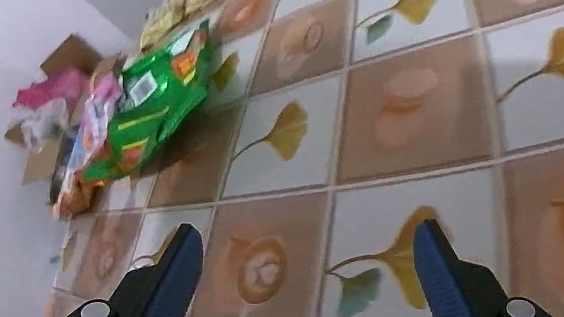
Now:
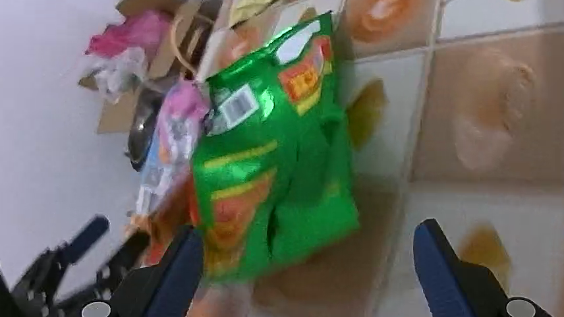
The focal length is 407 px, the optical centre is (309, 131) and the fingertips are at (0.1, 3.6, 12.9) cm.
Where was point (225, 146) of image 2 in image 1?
[133, 115]
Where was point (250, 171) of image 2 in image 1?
[150, 128]
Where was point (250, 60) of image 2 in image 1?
[153, 57]
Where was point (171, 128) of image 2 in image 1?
[94, 110]
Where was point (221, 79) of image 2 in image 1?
[131, 72]
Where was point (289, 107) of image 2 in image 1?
[178, 82]
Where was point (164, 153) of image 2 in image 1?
[87, 138]
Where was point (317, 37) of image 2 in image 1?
[197, 32]
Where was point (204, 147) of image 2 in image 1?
[117, 120]
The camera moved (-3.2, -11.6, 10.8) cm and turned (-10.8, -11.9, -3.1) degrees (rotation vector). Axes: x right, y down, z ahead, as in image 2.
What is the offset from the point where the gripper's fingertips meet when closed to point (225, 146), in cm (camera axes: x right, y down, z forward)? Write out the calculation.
Match in image 1: (133, 115)
Lens distortion: large, but it has little effect on this depth
Without the rotation = (133, 115) rotated by (10.8, 11.9, 3.1) degrees = (226, 33)
Disparity in y = 33 - 146 = -113 px
Pixels from centre = 33 - 131 = -98 px
Depth = (focal length · move down - pixels from centre · move ahead) / disparity = (407 · (-11.6) - (-98) · 10.8) / (-113) = (-4721.2 - (-1058.4)) / (-113) = -3662.8 / (-113) = 32.4 cm
Right of the camera = (x - centre x) · depth / focal length = (225 - 309) · 32.4 / 407 = -6.7 cm
Down from the camera = (y - centre y) · depth / focal length = (146 - 131) · 32.4 / 407 = 1.2 cm
From the fingertips = (right, down, depth) - fingertips = (-6.7, 1.2, 32.4) - (0.1, 3.6, 12.9) = (-6.8, -2.4, 19.5) cm
Between the fingers? no
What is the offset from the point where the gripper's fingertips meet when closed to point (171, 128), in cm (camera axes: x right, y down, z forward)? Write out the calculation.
Match in image 1: (94, 110)
Lens distortion: large, but it has little effect on this depth
Without the rotation = (94, 110) rotated by (10.8, 11.9, 3.1) degrees = (192, 27)
Disparity in y = 27 - 128 = -101 px
Pixels from centre = 27 - 131 = -104 px
Depth = (focal length · move down - pixels from centre · move ahead) / disparity = (407 · (-11.6) - (-104) · 10.8) / (-101) = (-4721.2 - (-1123.2)) / (-101) = -3598 / (-101) = 35.6 cm
Right of the camera ≈ -12.6 cm
Down from the camera ≈ -0.2 cm
From the fingertips = (right, down, depth) - fingertips = (-12.6, -0.2, 35.6) - (0.1, 3.6, 12.9) = (-12.7, -3.8, 22.7) cm
Between the fingers? no
